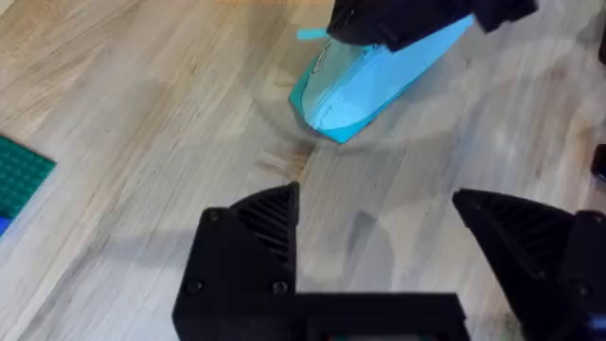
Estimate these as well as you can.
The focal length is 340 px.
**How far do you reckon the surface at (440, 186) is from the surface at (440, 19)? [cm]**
22.0 centimeters

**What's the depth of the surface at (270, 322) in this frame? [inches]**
4.2 inches

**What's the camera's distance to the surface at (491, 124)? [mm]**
413 millimeters

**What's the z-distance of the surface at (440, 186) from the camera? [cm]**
37.8 centimeters

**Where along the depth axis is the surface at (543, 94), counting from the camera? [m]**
0.441 meters

